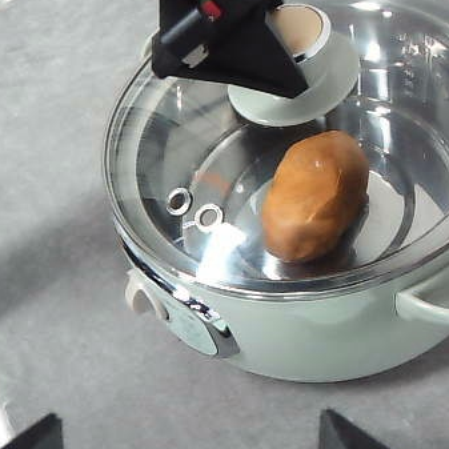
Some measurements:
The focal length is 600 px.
When the potato is dragged toward the photo's centre, which side of it trails, right or left? Answer in JSON.
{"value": "right"}
Is the potato lost if only the left half of the frame is kept? Answer in JSON.
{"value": "yes"}
